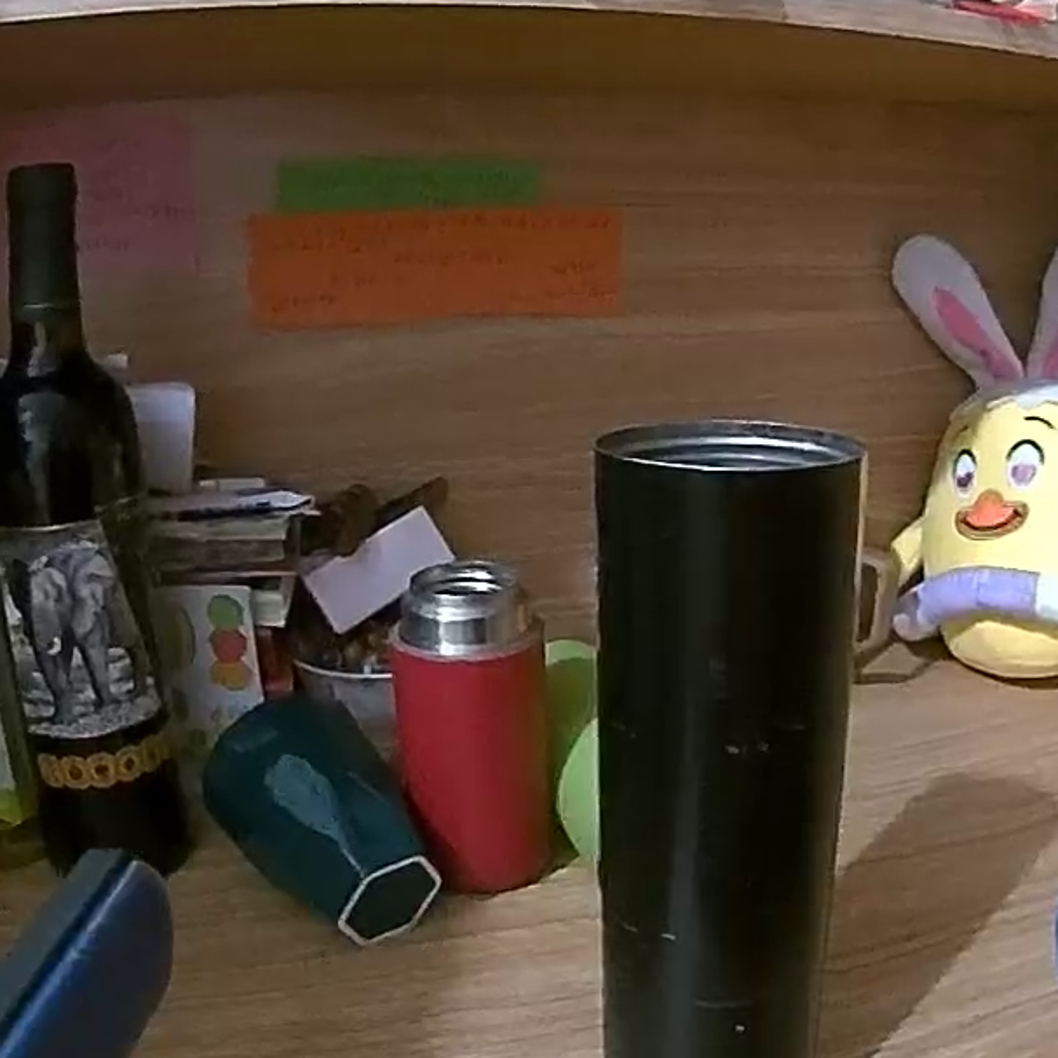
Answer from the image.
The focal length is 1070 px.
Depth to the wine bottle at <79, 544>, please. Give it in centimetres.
36.6 centimetres
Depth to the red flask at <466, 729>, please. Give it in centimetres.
39.9 centimetres
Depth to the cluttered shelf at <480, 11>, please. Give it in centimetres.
35.1 centimetres
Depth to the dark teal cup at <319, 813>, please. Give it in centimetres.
38.3 centimetres
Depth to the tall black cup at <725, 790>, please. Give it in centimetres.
24.2 centimetres
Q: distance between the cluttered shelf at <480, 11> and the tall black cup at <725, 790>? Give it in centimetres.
28.5 centimetres
